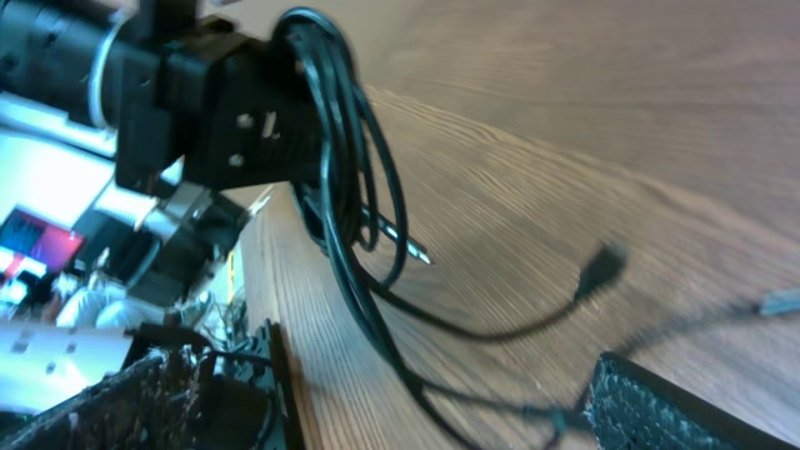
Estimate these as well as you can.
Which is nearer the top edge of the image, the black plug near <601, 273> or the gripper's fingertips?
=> The black plug near <601, 273>
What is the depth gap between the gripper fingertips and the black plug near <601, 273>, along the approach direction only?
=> Around 16.7 cm
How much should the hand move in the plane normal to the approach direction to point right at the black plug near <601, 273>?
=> Right 13.9 cm and down 7.5 cm
